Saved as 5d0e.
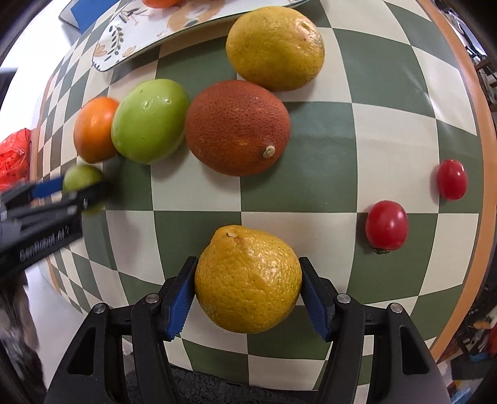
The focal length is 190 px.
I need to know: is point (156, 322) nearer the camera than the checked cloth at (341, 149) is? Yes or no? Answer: yes
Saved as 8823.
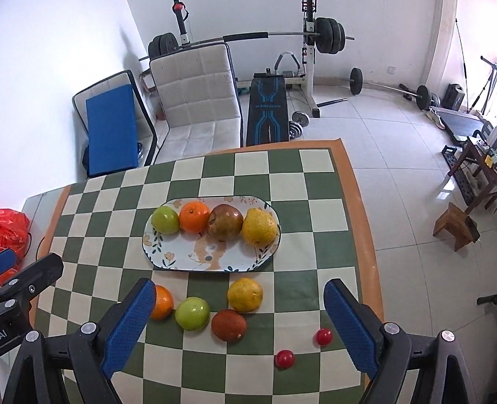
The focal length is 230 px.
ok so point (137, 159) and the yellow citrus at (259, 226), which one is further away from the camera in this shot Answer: Of the two, point (137, 159) and the yellow citrus at (259, 226), the farther is point (137, 159).
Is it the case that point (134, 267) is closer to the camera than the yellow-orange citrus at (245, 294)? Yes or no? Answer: no
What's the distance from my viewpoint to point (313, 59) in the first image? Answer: Point (313, 59) in the first image appears at a camera distance of 7.0 cm.
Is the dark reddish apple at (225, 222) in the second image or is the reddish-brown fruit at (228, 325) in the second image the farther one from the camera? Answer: Of the dark reddish apple at (225, 222) in the second image and the reddish-brown fruit at (228, 325) in the second image, the more distant from the viewpoint is the dark reddish apple.
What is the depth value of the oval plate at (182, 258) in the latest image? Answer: The depth of the oval plate at (182, 258) in the latest image is 41.5 cm.
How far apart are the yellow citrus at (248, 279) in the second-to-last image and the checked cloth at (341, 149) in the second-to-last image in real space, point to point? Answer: The yellow citrus at (248, 279) in the second-to-last image and the checked cloth at (341, 149) in the second-to-last image sit about 9.3 cm from each other.
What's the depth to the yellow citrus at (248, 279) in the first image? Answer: In camera coordinates, the yellow citrus at (248, 279) in the first image has a depth of 7.9 cm.
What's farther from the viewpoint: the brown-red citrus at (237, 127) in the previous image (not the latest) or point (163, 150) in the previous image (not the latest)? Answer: Comparing how far the brown-red citrus at (237, 127) in the previous image (not the latest) and point (163, 150) in the previous image (not the latest) are from the camera, the farther is point (163, 150) in the previous image (not the latest).
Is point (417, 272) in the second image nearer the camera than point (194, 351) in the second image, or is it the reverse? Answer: Of point (417, 272) in the second image and point (194, 351) in the second image, nearest the camera position is point (194, 351) in the second image.
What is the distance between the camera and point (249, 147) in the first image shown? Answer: Point (249, 147) in the first image shown is at a depth of 8.1 cm.
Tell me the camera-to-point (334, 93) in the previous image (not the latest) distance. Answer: The estimated depth of point (334, 93) in the previous image (not the latest) from the camera is 9.8 cm.
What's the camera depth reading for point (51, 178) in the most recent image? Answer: Point (51, 178) in the most recent image has a depth from the camera of 79.4 cm.
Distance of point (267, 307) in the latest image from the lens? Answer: Point (267, 307) in the latest image sits 35.9 cm from the camera.
